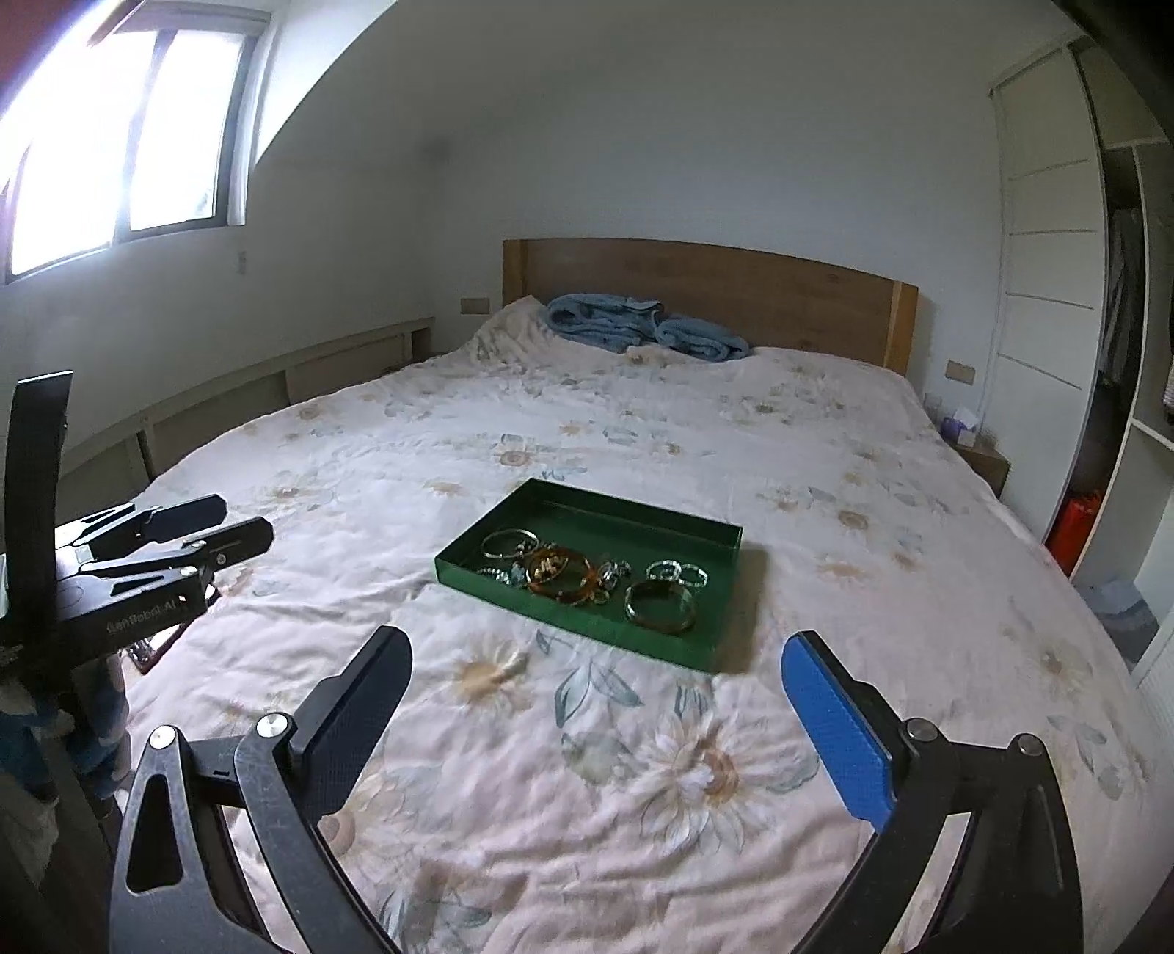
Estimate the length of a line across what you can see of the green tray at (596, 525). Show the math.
Actual span: about 31.4 cm
Opposite edges: (459, 536), (729, 600)
Apparent span = sqrt((729 - 459)^2 + (600 - 536)^2) = 277 px
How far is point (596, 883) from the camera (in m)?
0.211
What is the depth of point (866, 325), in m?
1.550
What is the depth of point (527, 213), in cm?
181.2
